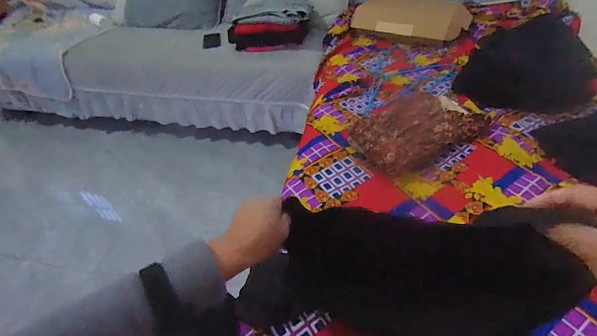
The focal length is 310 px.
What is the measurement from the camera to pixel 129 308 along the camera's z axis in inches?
10.63

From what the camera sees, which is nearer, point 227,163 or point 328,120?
point 328,120

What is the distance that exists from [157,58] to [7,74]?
2.366 ft

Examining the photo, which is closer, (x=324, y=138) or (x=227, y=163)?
(x=324, y=138)

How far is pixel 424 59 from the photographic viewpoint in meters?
1.104

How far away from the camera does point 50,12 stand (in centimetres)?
167.9

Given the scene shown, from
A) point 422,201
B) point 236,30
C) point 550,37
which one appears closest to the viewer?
point 422,201

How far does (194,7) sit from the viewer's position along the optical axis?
56.03 inches

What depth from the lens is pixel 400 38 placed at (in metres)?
1.238

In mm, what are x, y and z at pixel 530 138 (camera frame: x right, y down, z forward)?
(580, -74, 777)

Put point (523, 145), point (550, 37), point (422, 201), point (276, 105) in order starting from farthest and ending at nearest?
point (276, 105) → point (550, 37) → point (523, 145) → point (422, 201)

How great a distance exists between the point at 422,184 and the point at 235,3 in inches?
47.81

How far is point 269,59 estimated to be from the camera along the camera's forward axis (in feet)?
4.082

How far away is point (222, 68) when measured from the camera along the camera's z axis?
1.294 metres

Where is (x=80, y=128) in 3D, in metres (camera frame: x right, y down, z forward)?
(-1.236, -0.223, 1.761)

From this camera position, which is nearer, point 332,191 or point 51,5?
point 332,191

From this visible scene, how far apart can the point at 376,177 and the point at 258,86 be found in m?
0.757

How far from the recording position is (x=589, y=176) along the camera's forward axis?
732mm

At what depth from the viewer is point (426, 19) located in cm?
114.3

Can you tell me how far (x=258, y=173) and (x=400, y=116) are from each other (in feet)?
2.419

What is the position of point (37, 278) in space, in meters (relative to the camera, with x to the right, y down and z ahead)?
(-0.937, 0.397, 1.115)

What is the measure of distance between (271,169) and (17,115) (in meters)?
1.404

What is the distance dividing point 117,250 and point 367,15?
1.334 meters
